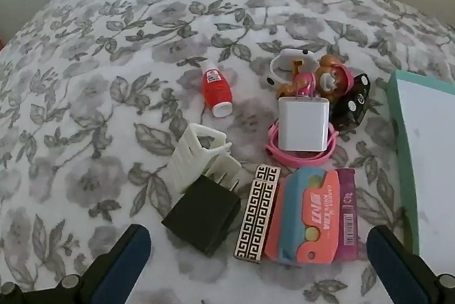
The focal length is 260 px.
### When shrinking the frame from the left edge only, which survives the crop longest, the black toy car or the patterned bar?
The black toy car.

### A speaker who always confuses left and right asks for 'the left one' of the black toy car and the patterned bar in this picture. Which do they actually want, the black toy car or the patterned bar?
The black toy car.

